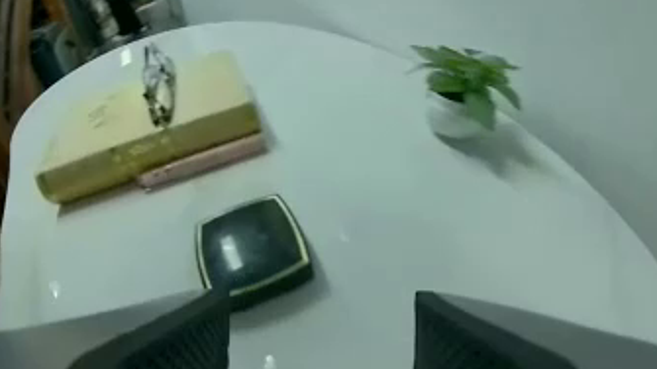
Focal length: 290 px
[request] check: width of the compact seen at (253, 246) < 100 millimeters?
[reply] yes
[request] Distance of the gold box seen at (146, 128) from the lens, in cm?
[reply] 25.0 centimeters
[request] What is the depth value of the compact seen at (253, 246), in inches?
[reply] 7.1 inches
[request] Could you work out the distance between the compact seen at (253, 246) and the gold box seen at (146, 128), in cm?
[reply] 15.7 centimeters
